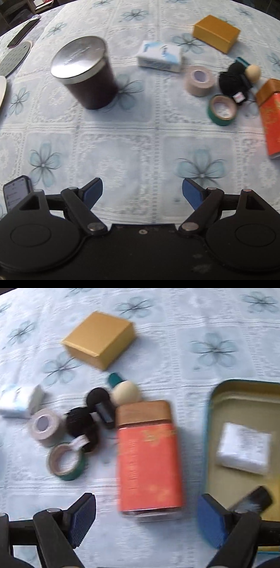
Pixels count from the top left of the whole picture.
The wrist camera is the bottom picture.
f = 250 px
[INFO] larger camera distance the spot at column 246, row 361 or the orange tin seen at column 148, row 456: The spot at column 246, row 361.
[INFO] larger camera distance the spot at column 54, row 559 or the tray seen at column 221, row 396: The tray seen at column 221, row 396.
[INFO] larger camera distance the spot at column 148, row 553 or the spot at column 80, row 364: The spot at column 80, row 364.
